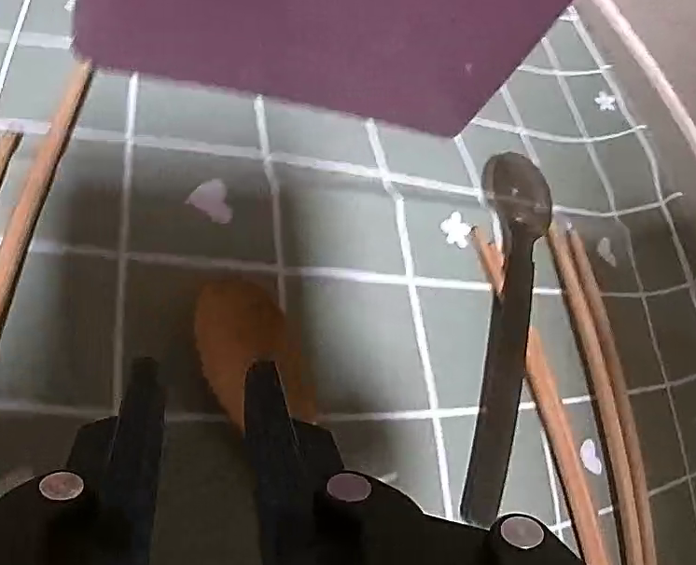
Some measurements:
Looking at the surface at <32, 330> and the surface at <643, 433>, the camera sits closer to the surface at <32, 330>.
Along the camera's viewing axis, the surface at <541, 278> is 9 inches out.
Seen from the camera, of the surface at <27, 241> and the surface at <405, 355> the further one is the surface at <405, 355>.
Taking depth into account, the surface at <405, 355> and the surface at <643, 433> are 5 inches apart.
